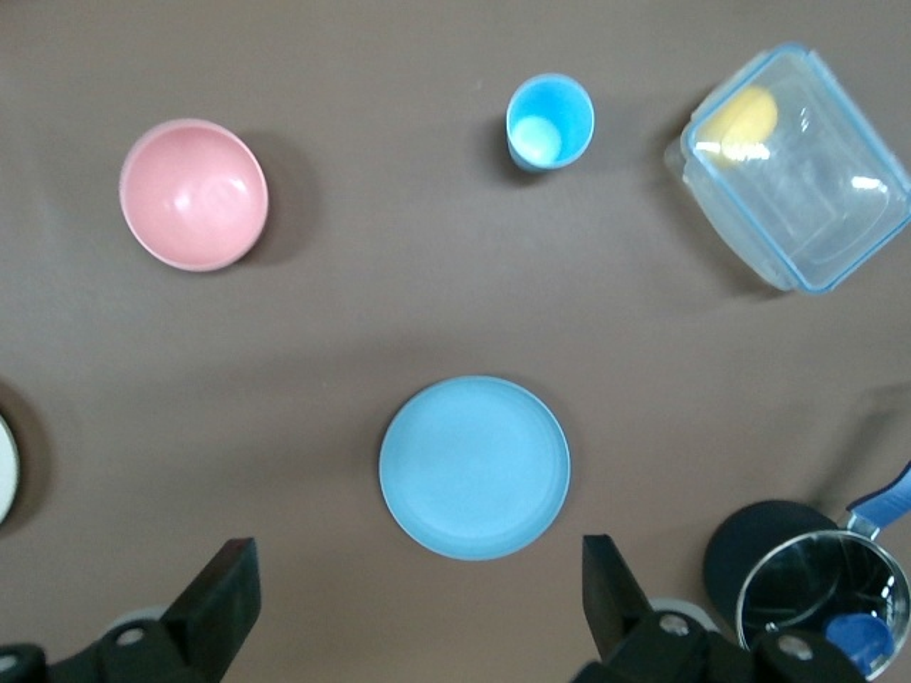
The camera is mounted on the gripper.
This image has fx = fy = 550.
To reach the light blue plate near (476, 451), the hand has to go right.
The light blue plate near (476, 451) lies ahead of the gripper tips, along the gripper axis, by 42 cm.
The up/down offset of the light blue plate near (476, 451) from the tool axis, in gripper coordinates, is 11 cm down.
